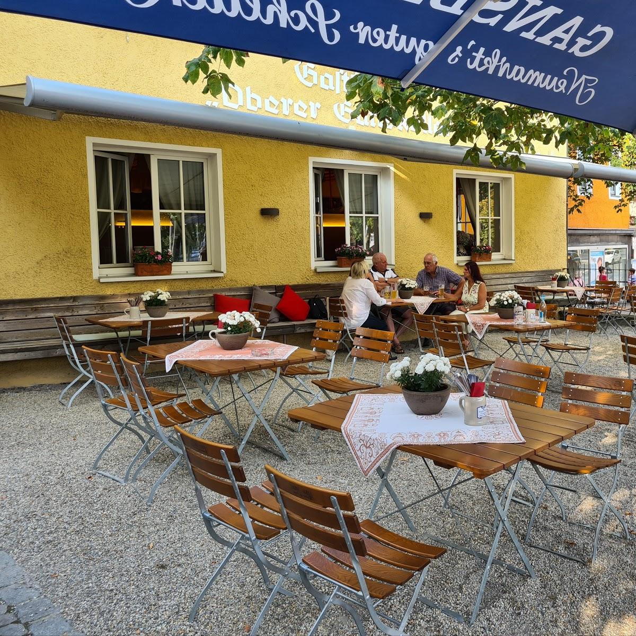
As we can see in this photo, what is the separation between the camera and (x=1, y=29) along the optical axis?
23.2ft

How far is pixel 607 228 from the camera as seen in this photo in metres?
17.0

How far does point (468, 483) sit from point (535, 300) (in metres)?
7.66

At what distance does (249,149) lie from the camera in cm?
891

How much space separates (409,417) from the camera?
10.5ft

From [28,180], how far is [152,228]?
1.65 m

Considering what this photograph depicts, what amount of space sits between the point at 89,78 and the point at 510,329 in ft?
18.9

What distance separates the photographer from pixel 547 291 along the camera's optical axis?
11.4m

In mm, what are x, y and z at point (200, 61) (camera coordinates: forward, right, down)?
(4707, -879, -1915)

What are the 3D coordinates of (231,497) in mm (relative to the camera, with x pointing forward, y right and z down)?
(2668, -366, 758)

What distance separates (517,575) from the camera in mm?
3039

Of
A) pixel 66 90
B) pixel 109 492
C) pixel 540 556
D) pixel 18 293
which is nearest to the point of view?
pixel 540 556

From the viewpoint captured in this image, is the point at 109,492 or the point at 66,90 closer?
the point at 109,492

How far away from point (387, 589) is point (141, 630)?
1159mm

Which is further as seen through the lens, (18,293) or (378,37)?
(18,293)

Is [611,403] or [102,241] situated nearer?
[611,403]

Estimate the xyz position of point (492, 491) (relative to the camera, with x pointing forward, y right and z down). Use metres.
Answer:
(2.87, 0.79, 0.79)

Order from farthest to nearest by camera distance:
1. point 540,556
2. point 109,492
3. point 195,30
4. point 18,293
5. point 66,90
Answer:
point 18,293, point 66,90, point 109,492, point 540,556, point 195,30

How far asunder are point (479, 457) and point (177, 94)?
7.12m

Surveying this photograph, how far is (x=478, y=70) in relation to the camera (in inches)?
120

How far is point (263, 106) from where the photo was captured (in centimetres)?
902

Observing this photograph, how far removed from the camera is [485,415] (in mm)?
3217

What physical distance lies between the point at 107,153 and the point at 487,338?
677 centimetres
